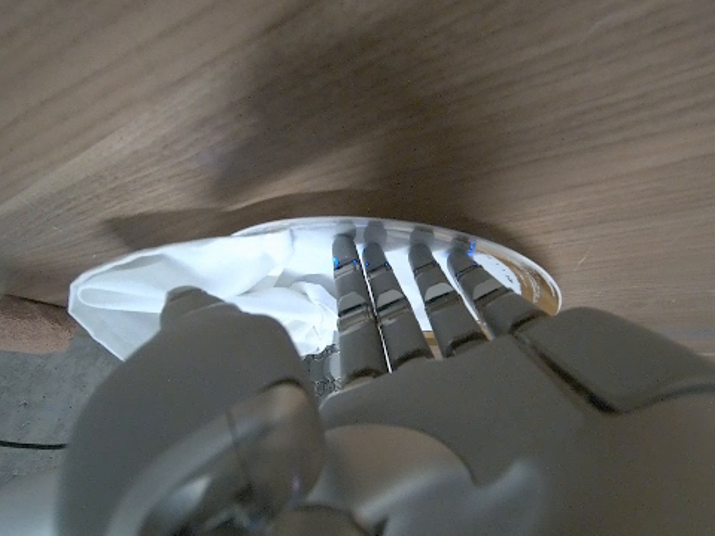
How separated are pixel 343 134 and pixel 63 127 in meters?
0.085

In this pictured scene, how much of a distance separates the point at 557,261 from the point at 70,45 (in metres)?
0.171

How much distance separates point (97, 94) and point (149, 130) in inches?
0.51

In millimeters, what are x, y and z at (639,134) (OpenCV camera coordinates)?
(73, -31, 83)

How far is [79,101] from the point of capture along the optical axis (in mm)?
95

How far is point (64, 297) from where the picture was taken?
10.45 inches

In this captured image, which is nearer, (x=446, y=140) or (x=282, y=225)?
(x=446, y=140)

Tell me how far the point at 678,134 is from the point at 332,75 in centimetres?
8.8

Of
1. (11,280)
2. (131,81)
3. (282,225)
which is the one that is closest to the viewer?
(131,81)

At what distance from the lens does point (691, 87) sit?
72 mm

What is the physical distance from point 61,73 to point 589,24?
122mm

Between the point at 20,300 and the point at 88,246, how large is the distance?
0.172 meters

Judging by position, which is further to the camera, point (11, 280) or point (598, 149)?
point (11, 280)

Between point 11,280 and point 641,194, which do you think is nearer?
point 641,194

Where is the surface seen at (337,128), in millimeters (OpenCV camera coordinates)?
(-5, -35, 92)

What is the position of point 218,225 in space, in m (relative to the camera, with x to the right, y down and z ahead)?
(-0.059, -0.016, 0.144)

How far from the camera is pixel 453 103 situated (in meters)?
0.082

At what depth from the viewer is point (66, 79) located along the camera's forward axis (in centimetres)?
8.9

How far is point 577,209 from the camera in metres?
0.110

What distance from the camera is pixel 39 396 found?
45.2 centimetres

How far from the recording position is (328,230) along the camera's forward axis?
0.132 meters

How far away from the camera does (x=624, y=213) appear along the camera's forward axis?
4.30 inches

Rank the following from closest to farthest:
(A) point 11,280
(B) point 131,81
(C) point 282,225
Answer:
(B) point 131,81, (C) point 282,225, (A) point 11,280
